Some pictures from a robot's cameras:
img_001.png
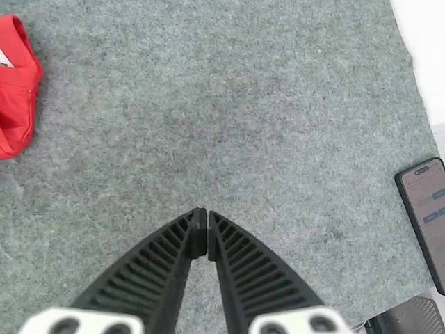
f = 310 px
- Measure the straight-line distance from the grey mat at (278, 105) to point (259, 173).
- Roughly 8.4 cm
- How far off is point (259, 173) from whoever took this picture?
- Roughly 34.4 cm
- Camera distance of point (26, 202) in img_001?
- Roughly 26.9 cm
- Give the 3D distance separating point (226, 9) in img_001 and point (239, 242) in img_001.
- Roughly 32.3 cm
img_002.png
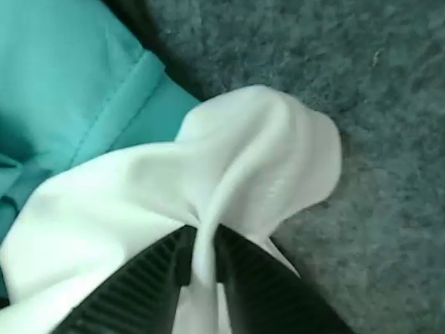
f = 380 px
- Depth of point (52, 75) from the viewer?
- Roughly 9.6 cm
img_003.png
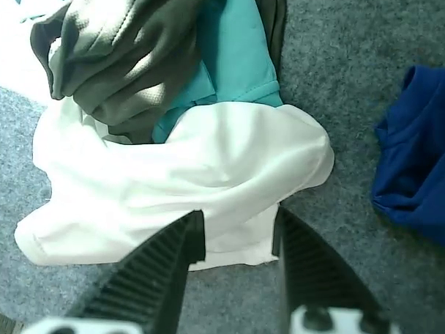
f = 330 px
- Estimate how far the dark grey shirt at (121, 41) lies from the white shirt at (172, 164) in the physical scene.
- Roughly 7.0 cm
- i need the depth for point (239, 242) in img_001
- Roughly 11.2 cm
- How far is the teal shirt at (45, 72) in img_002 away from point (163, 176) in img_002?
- Roughly 4.0 cm
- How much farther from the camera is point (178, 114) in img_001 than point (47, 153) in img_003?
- 11.8 cm
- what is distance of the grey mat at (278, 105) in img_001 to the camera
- Roughly 36.4 cm
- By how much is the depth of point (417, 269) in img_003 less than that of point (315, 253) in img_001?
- 9.7 cm
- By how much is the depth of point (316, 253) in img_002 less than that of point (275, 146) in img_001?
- 19.6 cm
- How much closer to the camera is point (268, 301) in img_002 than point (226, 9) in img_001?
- 26.6 cm
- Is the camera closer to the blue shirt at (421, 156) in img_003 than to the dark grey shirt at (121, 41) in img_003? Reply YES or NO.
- NO
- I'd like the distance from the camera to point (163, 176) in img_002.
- Roughly 10.6 cm
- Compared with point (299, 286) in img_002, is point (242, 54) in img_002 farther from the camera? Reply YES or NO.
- YES
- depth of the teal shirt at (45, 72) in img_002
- Roughly 9.6 cm
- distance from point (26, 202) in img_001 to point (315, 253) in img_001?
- Roughly 28.9 cm
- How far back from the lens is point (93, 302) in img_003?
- Roughly 8.3 cm
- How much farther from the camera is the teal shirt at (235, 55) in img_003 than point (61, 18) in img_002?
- 13.7 cm
